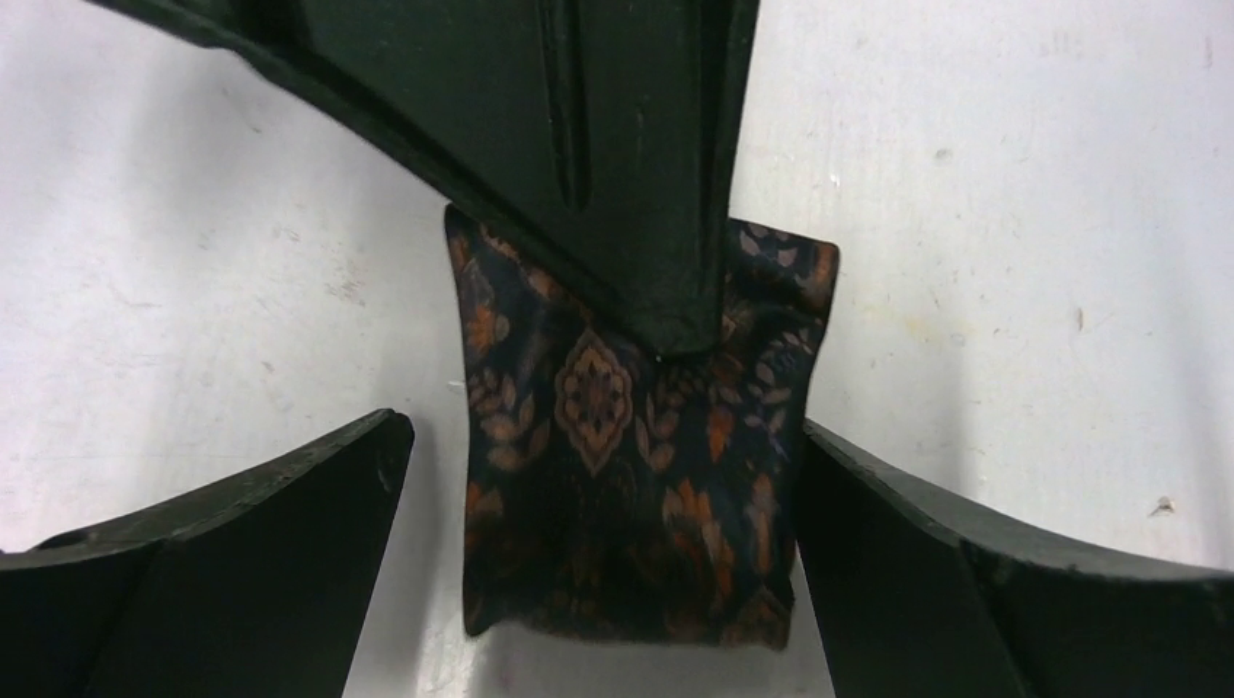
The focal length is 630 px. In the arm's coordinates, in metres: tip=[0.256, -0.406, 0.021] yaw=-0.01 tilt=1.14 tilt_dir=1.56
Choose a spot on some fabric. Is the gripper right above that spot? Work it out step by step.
Fabric: at (632, 461)
Spot straight below the gripper: (591, 428)
Offset right in the picture ≈ 0.008 m
Offset up in the picture ≈ -0.012 m
Picture right, in the arm's axes = (cos(yaw), sin(yaw)) = (cos(-0.01), sin(-0.01)) = (1.000, -0.010)
Picture up, in the arm's axes = (-sin(yaw), cos(yaw)) = (0.010, 1.000)
Move = offset right × picture right + offset up × picture up = 0.008 × (1.000, -0.010) + (-0.012) × (0.010, 1.000) = (0.008, -0.012) m
Goal = tip + move = (0.256, -0.406) + (0.008, -0.012) = (0.264, -0.418) m
Length of the move = √(0.008² + (-0.012)²) = 0.014 m
Lined up (within 0.02 m)? 0.014 < 0.02, so yes
